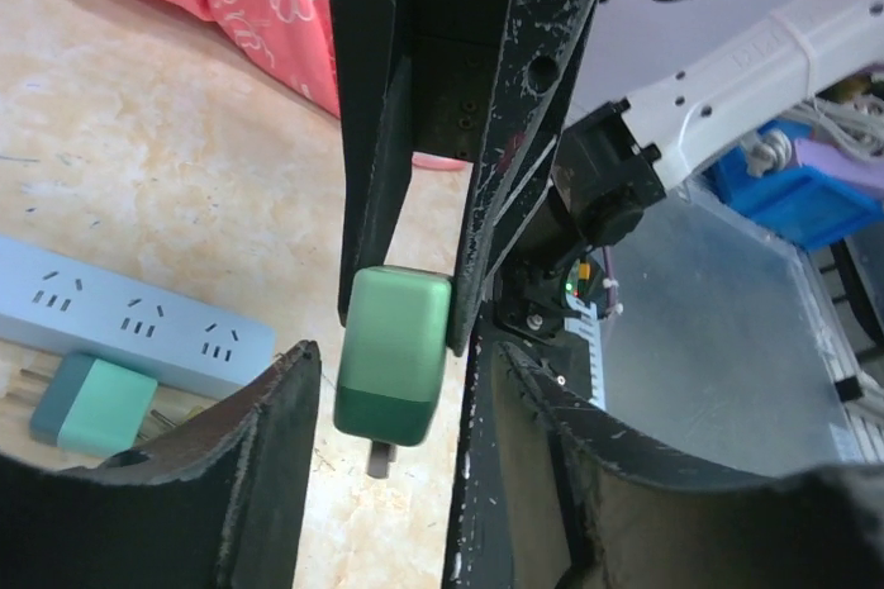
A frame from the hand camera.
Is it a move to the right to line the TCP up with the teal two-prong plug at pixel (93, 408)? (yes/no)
No

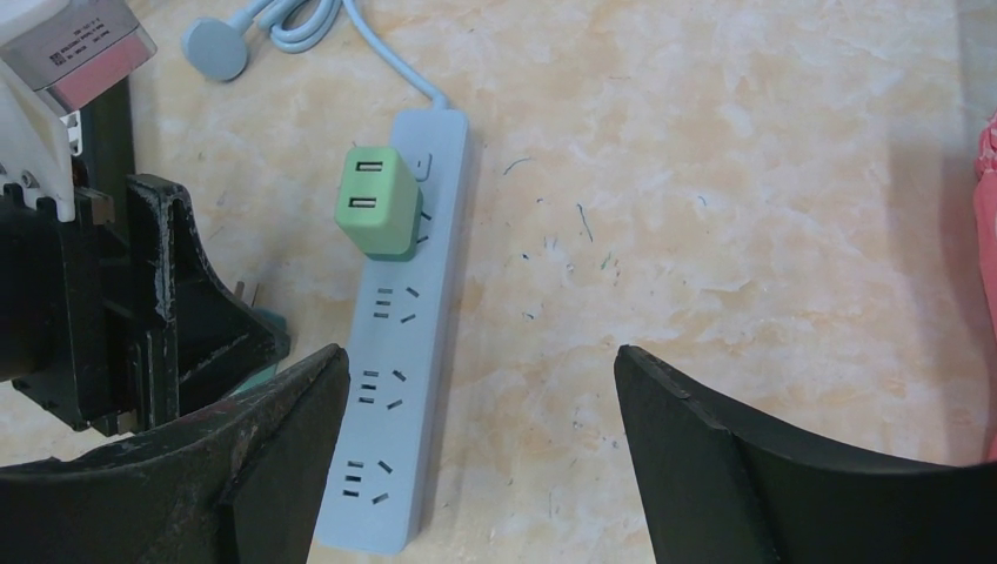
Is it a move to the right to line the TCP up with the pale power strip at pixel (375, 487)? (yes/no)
No

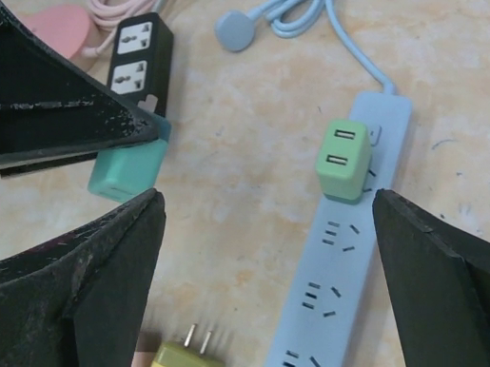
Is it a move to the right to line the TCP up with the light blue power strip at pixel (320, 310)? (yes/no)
Yes

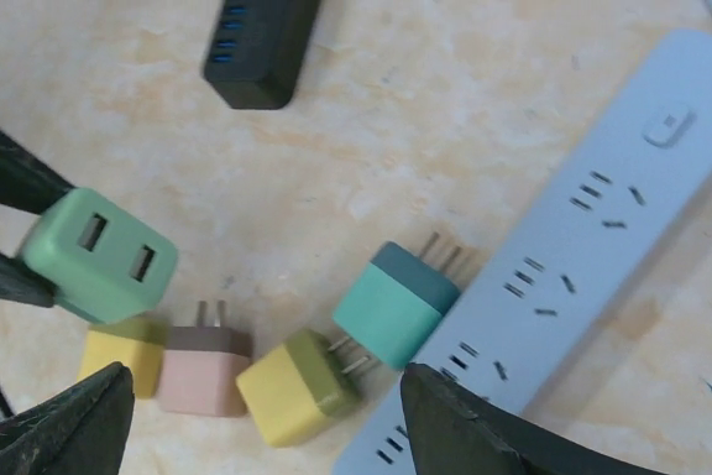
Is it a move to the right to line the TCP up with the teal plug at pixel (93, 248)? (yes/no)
No

